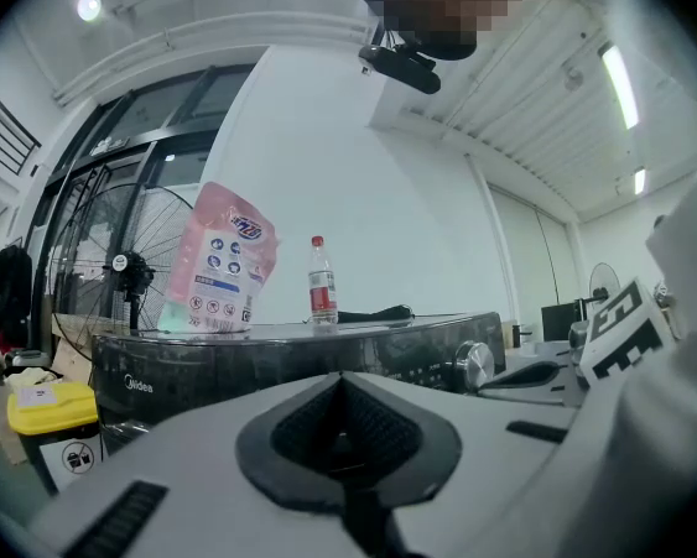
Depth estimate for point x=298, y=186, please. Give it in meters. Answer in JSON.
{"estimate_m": 1.014}

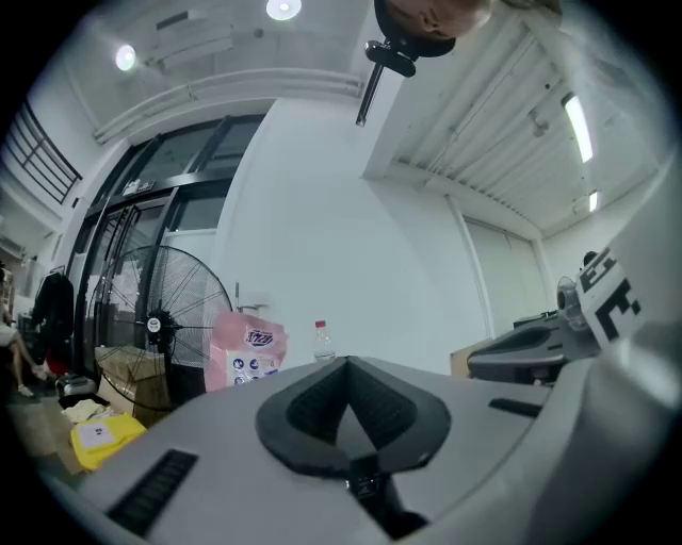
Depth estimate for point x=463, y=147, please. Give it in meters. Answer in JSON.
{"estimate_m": 1.238}

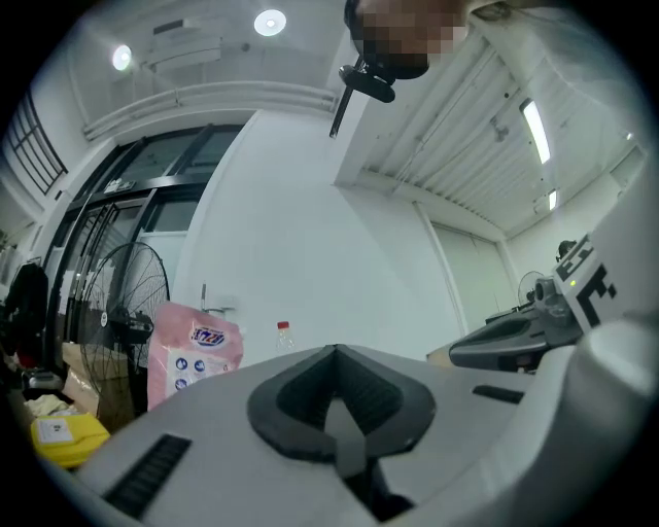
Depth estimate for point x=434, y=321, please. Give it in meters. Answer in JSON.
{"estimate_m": 1.191}

